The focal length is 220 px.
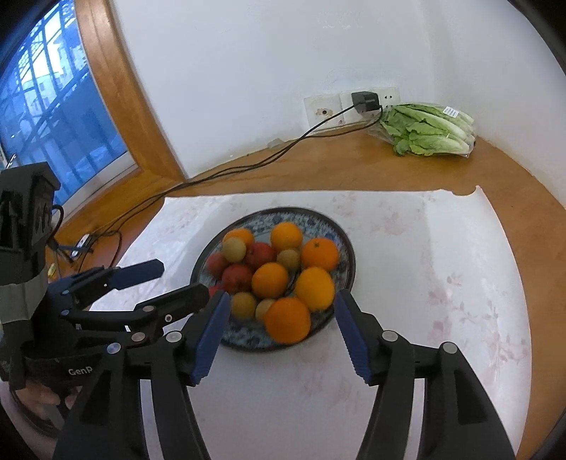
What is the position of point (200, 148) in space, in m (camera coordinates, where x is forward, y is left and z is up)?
(0.464, 0.197, 0.215)

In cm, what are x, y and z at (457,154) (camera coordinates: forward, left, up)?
(30.5, -34.8, 16.6)

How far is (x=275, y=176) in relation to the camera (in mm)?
393

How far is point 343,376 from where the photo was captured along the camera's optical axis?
14.3cm

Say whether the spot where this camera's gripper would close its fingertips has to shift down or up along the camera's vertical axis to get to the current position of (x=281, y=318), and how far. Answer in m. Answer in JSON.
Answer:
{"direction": "down", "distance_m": 0.021}

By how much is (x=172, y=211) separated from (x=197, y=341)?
38.6 cm

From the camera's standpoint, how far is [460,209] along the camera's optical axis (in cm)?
21.3

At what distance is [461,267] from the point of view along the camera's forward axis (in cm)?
16.3

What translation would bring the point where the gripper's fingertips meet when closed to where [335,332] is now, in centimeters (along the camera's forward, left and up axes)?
(4.2, -4.4, -4.4)

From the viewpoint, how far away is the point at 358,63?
37.6 centimetres

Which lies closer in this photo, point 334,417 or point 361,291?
point 334,417

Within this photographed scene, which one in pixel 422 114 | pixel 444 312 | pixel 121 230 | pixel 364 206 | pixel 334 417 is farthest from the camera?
pixel 121 230

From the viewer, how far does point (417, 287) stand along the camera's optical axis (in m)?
0.17

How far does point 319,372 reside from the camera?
150 millimetres

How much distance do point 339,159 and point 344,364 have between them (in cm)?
34.0

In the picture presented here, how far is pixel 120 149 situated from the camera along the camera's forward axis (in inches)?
19.05

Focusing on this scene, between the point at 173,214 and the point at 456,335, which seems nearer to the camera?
the point at 456,335

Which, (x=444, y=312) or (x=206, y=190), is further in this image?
(x=206, y=190)

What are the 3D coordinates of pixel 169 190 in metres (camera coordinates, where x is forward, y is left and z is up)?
(0.485, 0.286, 0.118)

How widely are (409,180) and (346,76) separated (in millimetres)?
317

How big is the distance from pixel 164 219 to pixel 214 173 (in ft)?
0.49

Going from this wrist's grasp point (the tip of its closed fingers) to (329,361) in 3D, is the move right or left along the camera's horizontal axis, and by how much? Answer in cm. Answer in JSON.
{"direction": "right", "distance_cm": 3.7}

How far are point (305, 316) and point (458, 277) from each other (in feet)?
0.51

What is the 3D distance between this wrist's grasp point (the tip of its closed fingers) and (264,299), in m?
0.06

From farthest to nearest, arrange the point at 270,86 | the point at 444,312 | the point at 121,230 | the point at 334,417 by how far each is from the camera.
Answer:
the point at 121,230
the point at 270,86
the point at 444,312
the point at 334,417

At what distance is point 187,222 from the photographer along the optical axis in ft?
1.15

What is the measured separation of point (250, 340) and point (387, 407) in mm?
149
